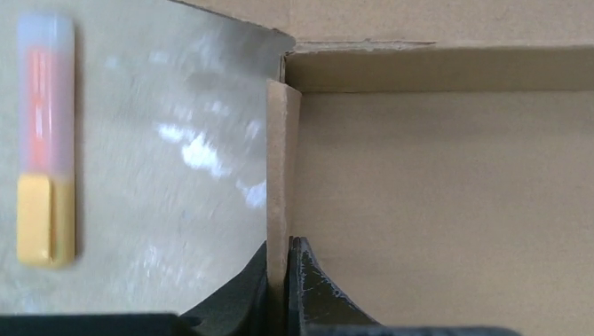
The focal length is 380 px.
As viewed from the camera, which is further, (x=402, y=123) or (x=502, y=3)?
(x=402, y=123)

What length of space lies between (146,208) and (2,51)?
0.10m

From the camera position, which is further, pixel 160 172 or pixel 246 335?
pixel 160 172

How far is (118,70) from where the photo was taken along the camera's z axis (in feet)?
0.61

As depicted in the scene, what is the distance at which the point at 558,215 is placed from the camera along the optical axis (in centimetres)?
18.7

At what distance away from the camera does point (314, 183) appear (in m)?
0.18

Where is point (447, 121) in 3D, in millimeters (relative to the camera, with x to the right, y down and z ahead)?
(73, -23, 183)

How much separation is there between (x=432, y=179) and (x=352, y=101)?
5.5 cm

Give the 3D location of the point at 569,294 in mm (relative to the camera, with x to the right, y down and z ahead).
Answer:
(142, 66, 190)

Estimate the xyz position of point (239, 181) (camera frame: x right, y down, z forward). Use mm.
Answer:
(-29, 7, 191)

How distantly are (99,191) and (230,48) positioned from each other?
0.10 metres

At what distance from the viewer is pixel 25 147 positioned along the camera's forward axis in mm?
178

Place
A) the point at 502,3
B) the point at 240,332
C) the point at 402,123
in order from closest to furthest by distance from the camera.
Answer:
the point at 240,332 < the point at 502,3 < the point at 402,123

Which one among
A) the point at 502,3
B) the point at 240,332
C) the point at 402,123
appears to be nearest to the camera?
the point at 240,332

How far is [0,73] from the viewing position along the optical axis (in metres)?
0.19

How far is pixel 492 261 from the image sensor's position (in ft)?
0.62

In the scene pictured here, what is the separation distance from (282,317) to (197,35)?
0.459 feet

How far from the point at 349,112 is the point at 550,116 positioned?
0.10m

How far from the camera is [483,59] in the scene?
0.433ft

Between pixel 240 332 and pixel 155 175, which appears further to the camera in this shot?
pixel 155 175

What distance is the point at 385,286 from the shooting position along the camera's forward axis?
0.19 m

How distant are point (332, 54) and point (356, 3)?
1.7cm

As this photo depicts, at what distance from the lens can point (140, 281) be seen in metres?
0.19
